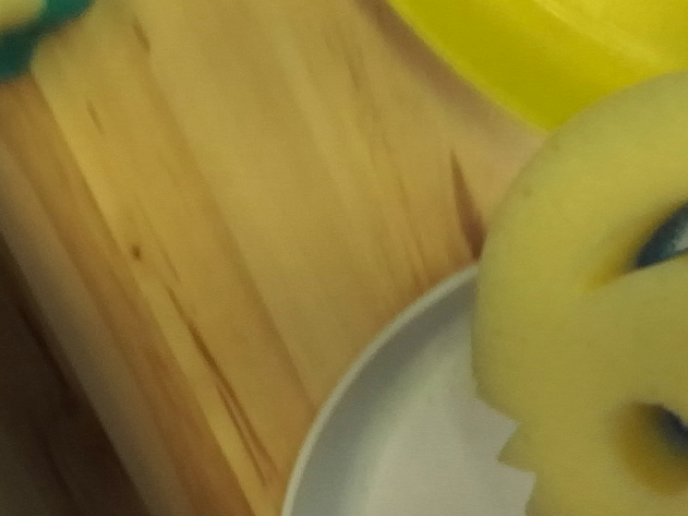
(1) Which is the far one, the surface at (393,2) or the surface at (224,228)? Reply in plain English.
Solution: the surface at (224,228)
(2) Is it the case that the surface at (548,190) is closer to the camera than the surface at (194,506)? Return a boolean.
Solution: true
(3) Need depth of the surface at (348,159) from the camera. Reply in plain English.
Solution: Roughly 31.3 cm.
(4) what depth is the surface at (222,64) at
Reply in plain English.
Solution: 32.1 cm or so.
